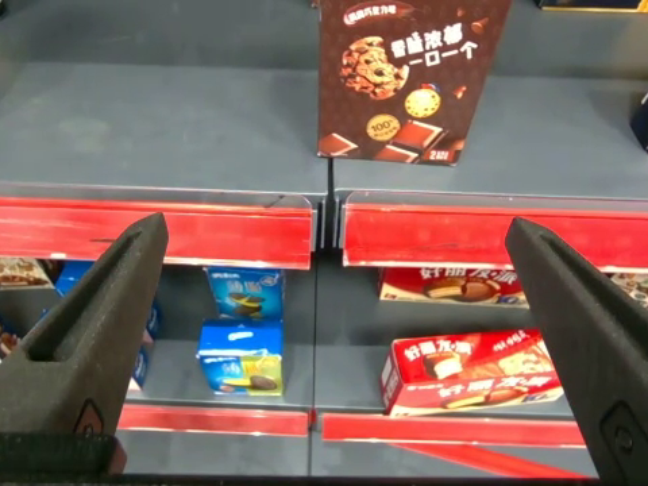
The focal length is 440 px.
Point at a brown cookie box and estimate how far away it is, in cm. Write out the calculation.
Location: (411, 74)
Endpoints: (319, 83), (483, 83)
Apparent size = 483 − 319 = 164 px
Physical size ≈ 9.2 cm
Distance = focal length × physical size ÷ apparent size = 440 × 9.2 ÷ 164 = 24.7 cm
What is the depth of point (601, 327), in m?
0.086
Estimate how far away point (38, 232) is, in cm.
27.9
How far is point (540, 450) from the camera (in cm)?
81.6
